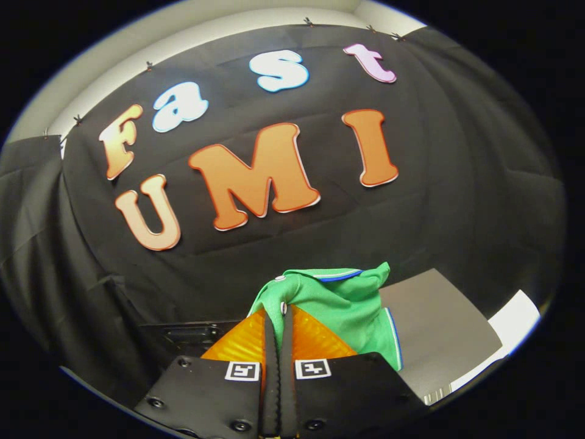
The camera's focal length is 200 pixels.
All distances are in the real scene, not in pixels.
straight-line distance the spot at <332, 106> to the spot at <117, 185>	961 millimeters
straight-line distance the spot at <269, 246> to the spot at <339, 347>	611 millimeters
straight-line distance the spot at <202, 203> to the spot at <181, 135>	306 millimeters
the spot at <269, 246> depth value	686 millimeters
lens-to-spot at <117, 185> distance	598 millimeters
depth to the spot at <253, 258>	699 millimeters
